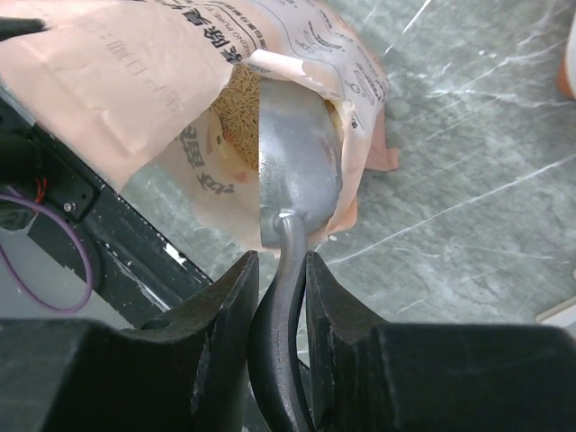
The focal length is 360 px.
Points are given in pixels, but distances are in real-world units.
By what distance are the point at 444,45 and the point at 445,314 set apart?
10.58 inches

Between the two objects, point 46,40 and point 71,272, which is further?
point 71,272

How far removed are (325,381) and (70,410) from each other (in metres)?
0.036

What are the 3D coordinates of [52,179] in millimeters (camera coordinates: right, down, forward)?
(-294, -42, 425)

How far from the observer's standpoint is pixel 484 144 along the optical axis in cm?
33.9

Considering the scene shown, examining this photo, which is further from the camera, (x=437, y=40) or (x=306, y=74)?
(x=437, y=40)

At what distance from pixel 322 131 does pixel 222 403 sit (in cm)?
12.3

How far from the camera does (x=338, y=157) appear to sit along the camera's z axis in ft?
0.560

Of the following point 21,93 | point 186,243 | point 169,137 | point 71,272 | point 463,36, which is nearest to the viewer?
point 21,93

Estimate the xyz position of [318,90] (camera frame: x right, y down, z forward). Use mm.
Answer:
(11, -60, 172)

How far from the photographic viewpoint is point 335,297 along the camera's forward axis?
93 millimetres

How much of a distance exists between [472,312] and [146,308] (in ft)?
1.223

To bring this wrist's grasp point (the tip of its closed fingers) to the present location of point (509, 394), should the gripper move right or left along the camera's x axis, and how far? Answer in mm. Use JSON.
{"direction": "right", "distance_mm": 23}

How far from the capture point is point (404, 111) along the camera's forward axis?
1.140 ft

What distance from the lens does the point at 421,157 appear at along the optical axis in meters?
0.351

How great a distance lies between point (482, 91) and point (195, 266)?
35.4 centimetres

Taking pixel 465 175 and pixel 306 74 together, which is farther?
pixel 465 175

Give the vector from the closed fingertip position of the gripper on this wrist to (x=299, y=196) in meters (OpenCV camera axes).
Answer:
(0.007, -0.026, 0.008)

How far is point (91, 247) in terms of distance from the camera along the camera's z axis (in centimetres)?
43.4

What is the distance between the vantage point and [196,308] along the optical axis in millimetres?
86

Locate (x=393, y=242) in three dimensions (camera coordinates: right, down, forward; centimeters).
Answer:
(10.3, 3.0, 36.9)

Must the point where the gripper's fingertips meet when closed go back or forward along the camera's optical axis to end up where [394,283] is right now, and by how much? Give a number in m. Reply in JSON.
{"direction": "forward", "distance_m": 0.226}

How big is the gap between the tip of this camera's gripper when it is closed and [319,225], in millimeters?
29

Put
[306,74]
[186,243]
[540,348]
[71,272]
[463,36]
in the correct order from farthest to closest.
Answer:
[71,272] → [186,243] → [463,36] → [306,74] → [540,348]

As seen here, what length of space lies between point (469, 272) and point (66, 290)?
1.583 ft

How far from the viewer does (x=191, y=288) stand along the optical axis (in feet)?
1.376

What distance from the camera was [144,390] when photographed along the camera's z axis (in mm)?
47
